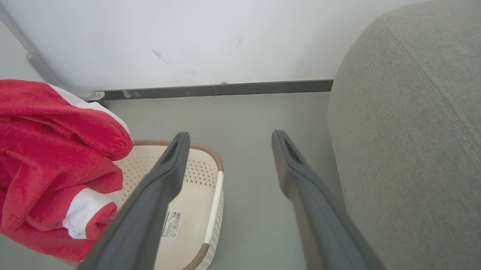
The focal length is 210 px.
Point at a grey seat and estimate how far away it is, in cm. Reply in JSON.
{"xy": [408, 108], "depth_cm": 19.4}
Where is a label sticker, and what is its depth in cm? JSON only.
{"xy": [169, 232], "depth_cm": 44.4}
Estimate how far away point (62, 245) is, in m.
0.251
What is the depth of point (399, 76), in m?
0.215
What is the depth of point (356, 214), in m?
0.270
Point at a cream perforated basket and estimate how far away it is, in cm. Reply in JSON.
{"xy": [186, 251], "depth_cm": 41.3}
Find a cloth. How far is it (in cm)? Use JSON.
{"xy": [39, 140], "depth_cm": 21.5}
